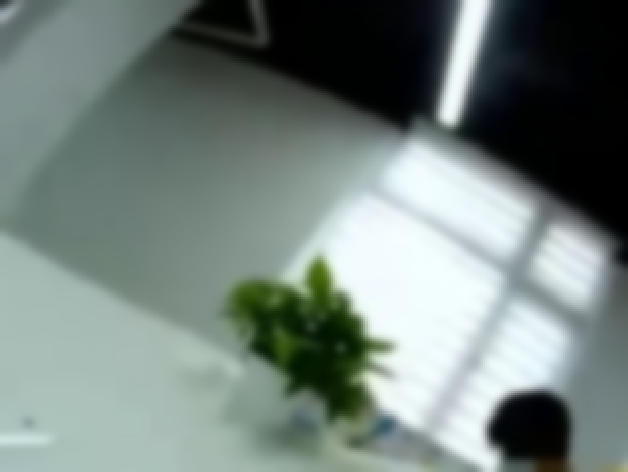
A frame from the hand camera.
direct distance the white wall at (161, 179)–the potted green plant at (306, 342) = 2.42 metres
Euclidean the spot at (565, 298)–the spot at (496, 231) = 0.63 metres
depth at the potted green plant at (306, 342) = 0.73 metres
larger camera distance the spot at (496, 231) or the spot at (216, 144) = The spot at (216, 144)
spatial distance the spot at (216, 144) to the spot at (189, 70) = 0.95 metres
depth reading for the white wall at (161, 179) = 2.82 metres
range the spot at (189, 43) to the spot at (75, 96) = 1.54 metres
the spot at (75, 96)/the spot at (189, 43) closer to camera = The spot at (75, 96)
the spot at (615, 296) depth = 2.19 metres
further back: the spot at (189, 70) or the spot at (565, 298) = The spot at (189, 70)
